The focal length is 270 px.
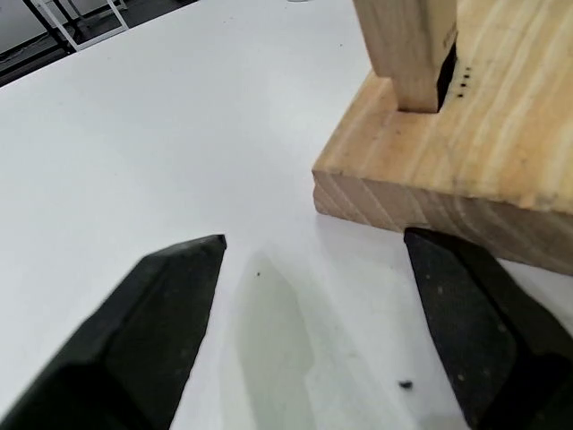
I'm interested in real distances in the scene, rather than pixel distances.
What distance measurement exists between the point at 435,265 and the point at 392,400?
41 mm

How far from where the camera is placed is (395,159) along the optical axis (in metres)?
0.090

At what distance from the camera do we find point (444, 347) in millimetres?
75

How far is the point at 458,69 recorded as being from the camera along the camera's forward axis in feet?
0.330

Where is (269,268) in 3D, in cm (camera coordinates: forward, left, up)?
(11.1, 1.1, -1.6)

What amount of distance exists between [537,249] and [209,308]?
101 mm

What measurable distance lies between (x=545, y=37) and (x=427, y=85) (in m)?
0.057

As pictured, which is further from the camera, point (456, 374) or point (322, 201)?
point (322, 201)

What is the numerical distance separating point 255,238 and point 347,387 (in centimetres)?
6.7

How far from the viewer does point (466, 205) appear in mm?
79

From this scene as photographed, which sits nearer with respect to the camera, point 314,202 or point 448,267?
point 448,267

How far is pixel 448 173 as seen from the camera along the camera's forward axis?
8.1 centimetres

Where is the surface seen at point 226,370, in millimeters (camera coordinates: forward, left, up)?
(90, 24, -47)

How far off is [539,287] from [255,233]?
10.3 cm

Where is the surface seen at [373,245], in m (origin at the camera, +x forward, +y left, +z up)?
(0.107, -0.030, -0.006)

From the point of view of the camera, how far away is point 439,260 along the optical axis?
0.235ft

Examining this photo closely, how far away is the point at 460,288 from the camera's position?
0.064 m

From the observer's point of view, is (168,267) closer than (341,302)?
Yes

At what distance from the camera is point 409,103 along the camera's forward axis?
0.312 ft

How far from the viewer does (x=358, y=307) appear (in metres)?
0.095

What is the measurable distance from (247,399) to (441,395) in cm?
5.7
